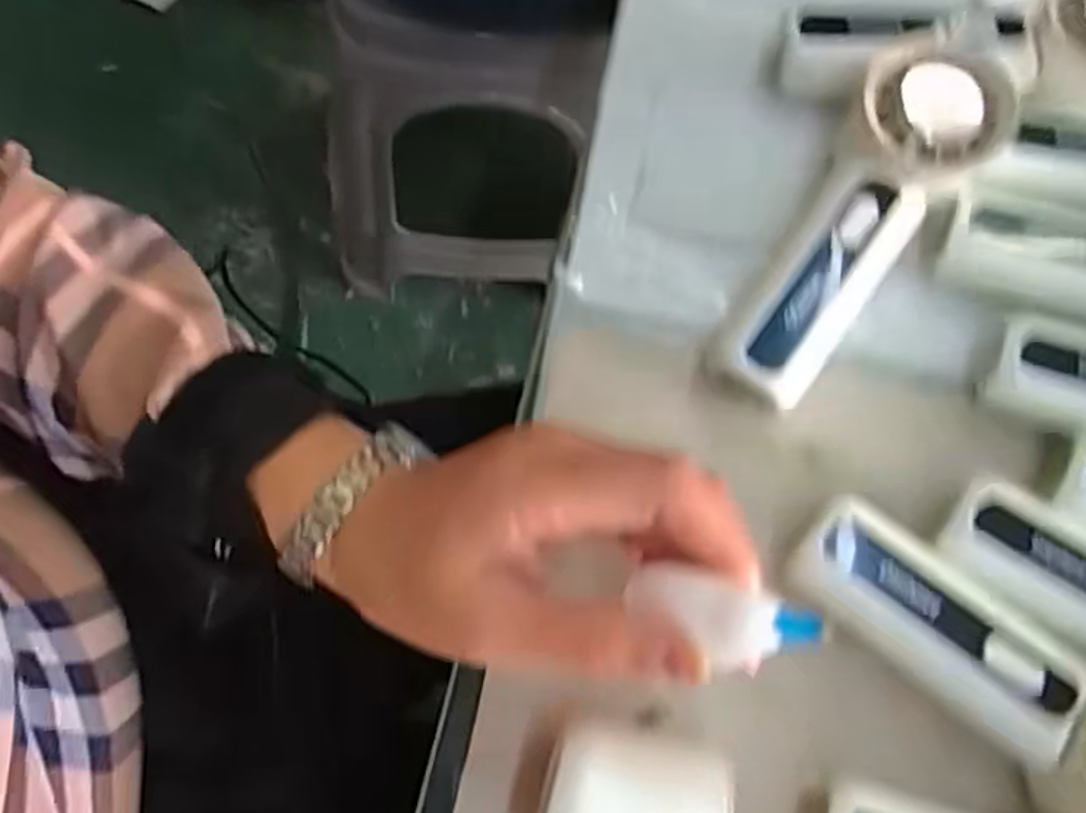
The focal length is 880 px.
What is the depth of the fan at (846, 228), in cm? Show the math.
Endpoints: (982, 55), (724, 375)
Physical size ≈ 16.1 cm
Size in the image = √((982 - 724)² + (375 - 55)²) = 411 px
Distance = focal length × physical size / size in the image = 880 × 16.1 / 411 = 34.5 cm
